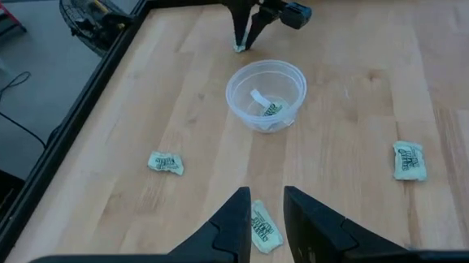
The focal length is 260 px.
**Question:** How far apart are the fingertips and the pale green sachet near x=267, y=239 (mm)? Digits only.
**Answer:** 203

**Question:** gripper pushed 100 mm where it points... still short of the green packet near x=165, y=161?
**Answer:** yep

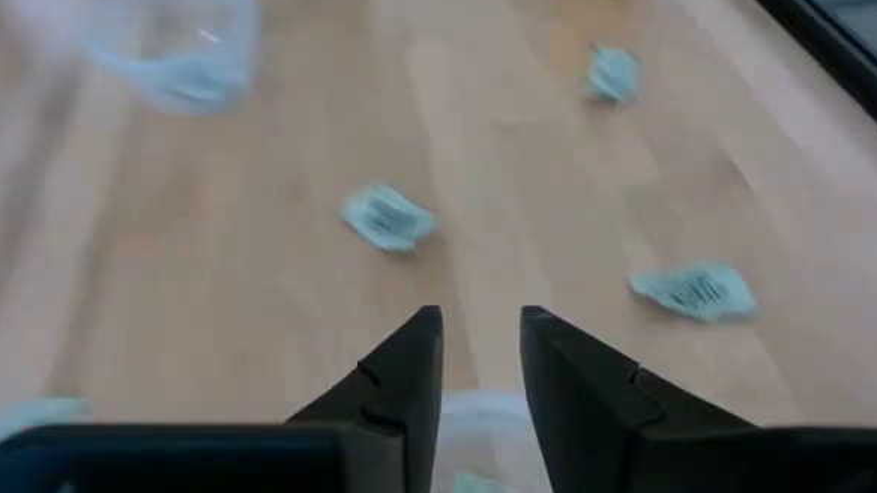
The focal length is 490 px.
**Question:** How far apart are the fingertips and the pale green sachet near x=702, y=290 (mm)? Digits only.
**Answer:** 187

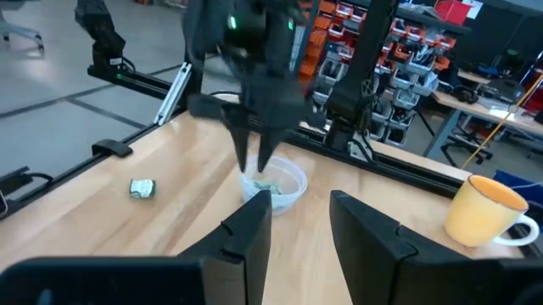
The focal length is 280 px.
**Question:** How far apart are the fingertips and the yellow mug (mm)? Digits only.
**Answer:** 439

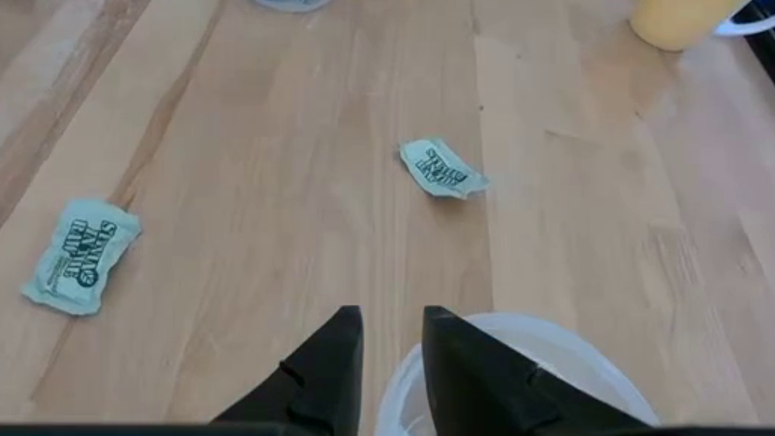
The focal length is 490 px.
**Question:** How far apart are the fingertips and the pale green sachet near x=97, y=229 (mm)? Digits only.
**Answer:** 163

